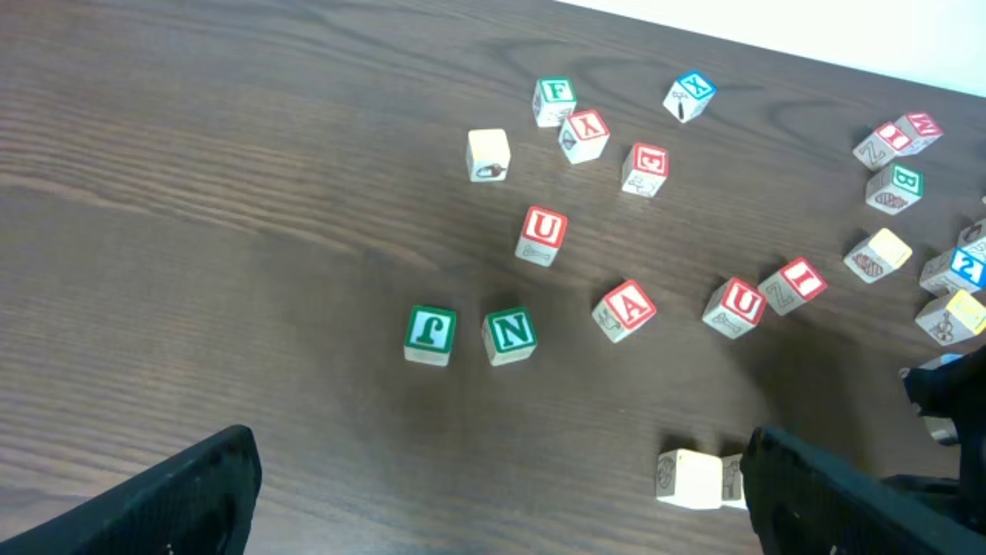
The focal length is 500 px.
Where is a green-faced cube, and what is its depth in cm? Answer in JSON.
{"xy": [429, 338], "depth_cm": 32.6}
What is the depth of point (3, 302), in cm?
32.9
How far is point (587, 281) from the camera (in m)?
0.395
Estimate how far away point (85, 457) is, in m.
0.296
